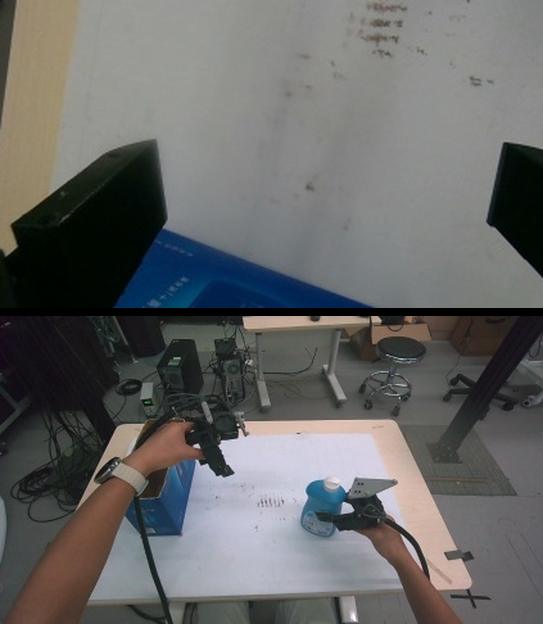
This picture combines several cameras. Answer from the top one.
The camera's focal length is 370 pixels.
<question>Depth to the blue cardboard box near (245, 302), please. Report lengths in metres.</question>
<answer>0.254 metres</answer>
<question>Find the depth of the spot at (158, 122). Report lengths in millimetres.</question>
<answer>323 millimetres</answer>
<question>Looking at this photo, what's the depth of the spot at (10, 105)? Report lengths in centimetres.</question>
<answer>39.2 centimetres</answer>
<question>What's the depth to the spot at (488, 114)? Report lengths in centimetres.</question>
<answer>24.9 centimetres</answer>
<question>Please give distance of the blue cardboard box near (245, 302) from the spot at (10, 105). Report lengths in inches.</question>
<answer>12.9 inches</answer>
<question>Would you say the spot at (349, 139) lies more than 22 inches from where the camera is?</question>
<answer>no</answer>
